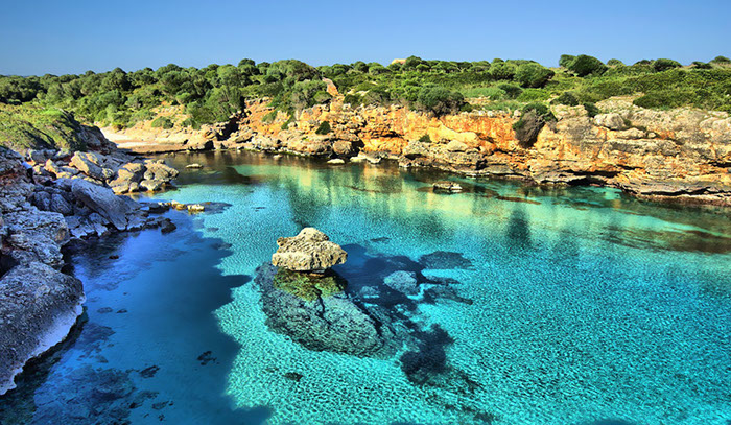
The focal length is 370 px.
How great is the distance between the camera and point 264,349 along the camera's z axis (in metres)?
12.0

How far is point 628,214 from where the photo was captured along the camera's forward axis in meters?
27.7

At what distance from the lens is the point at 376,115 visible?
48.7 meters

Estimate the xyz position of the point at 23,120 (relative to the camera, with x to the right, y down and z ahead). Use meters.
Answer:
(-31.43, -8.45, 34.34)

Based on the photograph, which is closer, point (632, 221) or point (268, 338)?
point (268, 338)

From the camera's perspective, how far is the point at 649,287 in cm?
1670

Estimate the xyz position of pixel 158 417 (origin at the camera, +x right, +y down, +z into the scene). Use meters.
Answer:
(-5.16, 5.09, 9.30)

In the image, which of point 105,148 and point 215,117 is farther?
point 215,117

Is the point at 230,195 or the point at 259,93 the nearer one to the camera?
the point at 230,195

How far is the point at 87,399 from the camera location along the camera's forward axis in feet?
32.0

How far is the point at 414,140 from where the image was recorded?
154 ft

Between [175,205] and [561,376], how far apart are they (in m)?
26.6

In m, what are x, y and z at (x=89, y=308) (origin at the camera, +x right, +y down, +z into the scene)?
(-10.48, 3.65, 14.18)

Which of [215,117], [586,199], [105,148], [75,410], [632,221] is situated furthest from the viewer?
[215,117]

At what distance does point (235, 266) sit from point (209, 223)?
7.65 m

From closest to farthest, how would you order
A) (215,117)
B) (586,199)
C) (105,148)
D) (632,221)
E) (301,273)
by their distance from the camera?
(301,273) < (632,221) < (586,199) < (105,148) < (215,117)

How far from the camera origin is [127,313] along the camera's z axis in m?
13.9

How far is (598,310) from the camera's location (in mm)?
14789

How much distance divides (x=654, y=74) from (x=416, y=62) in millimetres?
44075

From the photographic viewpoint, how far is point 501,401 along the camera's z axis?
10070 mm

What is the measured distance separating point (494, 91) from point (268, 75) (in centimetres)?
4663

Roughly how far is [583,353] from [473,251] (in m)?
8.84

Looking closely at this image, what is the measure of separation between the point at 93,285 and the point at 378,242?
13.6 metres
